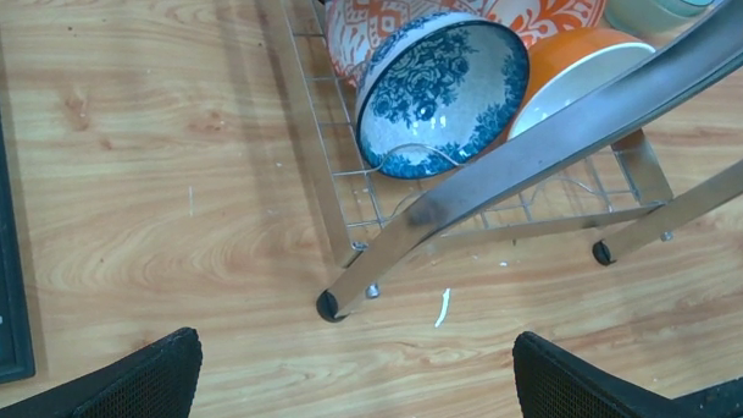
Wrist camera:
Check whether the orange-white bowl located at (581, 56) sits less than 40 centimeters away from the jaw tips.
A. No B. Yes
B. Yes
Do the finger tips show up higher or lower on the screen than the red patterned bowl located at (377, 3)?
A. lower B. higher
A. lower
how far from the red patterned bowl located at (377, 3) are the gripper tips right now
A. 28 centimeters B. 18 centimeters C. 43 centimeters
A. 28 centimeters
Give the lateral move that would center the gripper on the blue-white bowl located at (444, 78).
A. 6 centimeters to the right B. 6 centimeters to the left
A. 6 centimeters to the right
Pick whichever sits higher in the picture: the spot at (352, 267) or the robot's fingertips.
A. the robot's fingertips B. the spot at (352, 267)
B. the spot at (352, 267)
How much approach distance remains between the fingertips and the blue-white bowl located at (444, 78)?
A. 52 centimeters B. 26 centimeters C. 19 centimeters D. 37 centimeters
B. 26 centimeters
